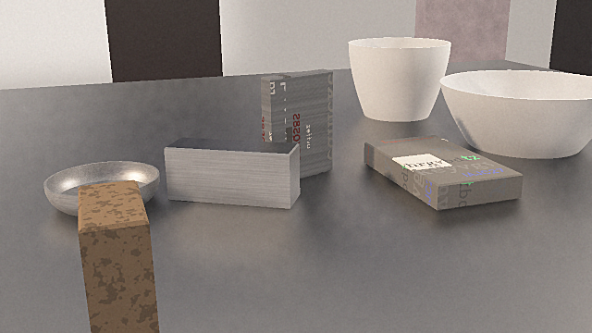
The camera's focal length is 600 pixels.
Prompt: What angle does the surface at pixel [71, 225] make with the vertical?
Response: approximately 90°

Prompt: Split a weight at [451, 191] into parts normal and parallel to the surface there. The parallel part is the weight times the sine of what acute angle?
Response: approximately 90°

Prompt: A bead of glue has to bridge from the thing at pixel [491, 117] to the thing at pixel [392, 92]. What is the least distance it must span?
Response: approximately 2.2 centimetres

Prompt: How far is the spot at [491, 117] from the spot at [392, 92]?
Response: approximately 11.2 centimetres

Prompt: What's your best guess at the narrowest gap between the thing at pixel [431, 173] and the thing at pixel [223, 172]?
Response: approximately 5.7 centimetres

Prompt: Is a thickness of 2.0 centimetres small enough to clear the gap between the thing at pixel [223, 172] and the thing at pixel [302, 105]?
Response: no

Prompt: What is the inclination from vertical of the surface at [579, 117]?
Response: approximately 24°

